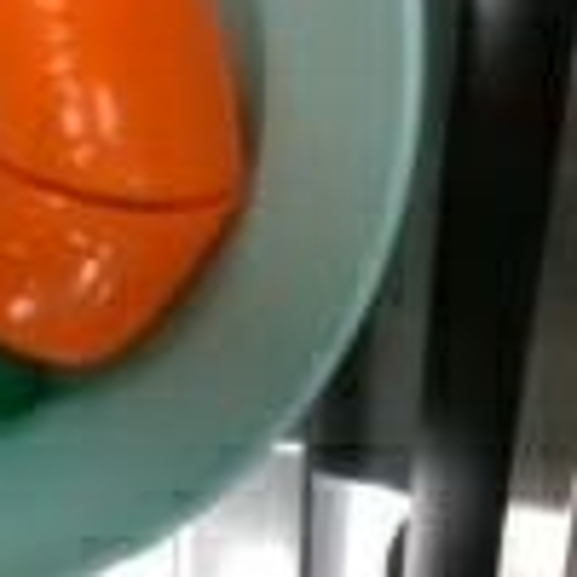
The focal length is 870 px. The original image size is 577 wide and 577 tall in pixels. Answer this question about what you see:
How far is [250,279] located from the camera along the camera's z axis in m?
0.121

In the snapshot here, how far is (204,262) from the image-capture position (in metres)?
0.130

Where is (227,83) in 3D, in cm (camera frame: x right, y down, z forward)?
(-0.8, -2.6, 11.3)

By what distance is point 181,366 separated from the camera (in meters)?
0.124

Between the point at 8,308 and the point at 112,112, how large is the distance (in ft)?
0.095

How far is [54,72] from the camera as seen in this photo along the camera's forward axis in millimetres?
101

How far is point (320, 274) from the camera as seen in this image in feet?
0.356

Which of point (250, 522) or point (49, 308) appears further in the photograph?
point (250, 522)

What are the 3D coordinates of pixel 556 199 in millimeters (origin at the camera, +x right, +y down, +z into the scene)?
(43, -14, 138)

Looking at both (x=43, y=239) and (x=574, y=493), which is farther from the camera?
(x=574, y=493)

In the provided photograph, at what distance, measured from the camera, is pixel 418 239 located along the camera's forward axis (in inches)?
5.86

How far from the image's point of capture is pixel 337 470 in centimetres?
16.9

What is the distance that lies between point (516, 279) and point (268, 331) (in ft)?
0.175

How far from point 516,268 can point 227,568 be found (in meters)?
0.081

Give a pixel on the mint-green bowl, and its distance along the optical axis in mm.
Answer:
[326, 227], 109 mm

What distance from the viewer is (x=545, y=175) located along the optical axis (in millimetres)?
140

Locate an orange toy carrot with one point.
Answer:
(89,152)

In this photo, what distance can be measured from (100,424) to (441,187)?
0.066 meters
